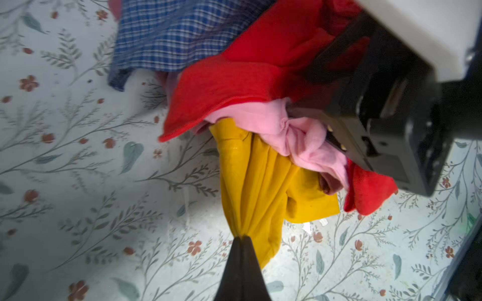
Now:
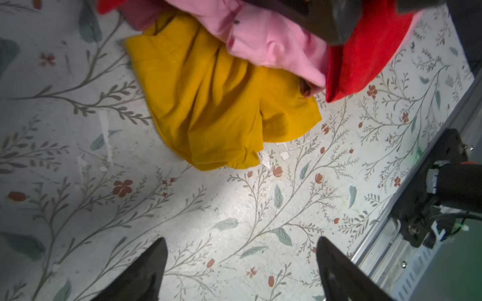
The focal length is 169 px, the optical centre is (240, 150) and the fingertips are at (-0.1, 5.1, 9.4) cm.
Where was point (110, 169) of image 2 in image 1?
[187, 232]
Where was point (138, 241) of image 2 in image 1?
[202, 296]
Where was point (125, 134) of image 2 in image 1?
[199, 204]
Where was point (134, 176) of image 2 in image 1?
[203, 237]
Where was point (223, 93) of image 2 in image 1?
[269, 186]
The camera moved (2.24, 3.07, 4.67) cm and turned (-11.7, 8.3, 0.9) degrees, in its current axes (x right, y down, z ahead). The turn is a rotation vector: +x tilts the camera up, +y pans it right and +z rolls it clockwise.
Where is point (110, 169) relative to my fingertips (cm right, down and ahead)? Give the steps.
Same point in image 1: (187, 232)
Lens distortion: small
Without the rotation = (187, 232) rotated by (11.7, -8.3, -0.9) degrees = (165, 197)
Shift in x = 165 − 110 = 55 px
Pixels from centre = 165 − 240 = -75 px
Depth = (focal length × move right − pixels from centre × move ahead) ÷ shift = (169 × 2.24 − (-75) × 4.67) ÷ 55 = (378.56 − (-350.25)) ÷ 55 = 728.81 ÷ 55 = 13.3 cm
Right of the camera = (x − centre x) × depth ÷ focal length = (110 − 240) × 13.3 ÷ 169 = -10.2 cm
Down from the camera = (y − centre y) × depth ÷ focal length = (169 − 150) × 13.3 ÷ 169 = 1.5 cm
Offset = (right, down, depth) − fingertips = (-10.2, 1.5, 13.3) − (-0.1, 5.1, 9.4) = (-10.1, -3.6, 3.9) cm
Between the fingers? no
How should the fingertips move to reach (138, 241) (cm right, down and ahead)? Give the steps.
Same point in image 1: (202, 296)
Lens distortion: small
Without the rotation = (202, 296) rotated by (11.7, -8.3, -0.9) degrees = (184, 249)
Shift in x = 184 − 138 = 46 px
Pixels from centre = 184 − 240 = -56 px
Depth = (focal length × move right − pixels from centre × move ahead) ÷ shift = (169 × 2.24 − (-56) × 4.67) ÷ 46 = (378.56 − (-261.52)) ÷ 46 = 640.08 ÷ 46 = 13.9 cm
Right of the camera ≈ -8.5 cm
Down from the camera ≈ 7.1 cm
Offset = (right, down, depth) − fingertips = (-8.5, 7.1, 13.9) − (-0.1, 5.1, 9.4) = (-8.4, 2.0, 4.5) cm
Between the fingers? no
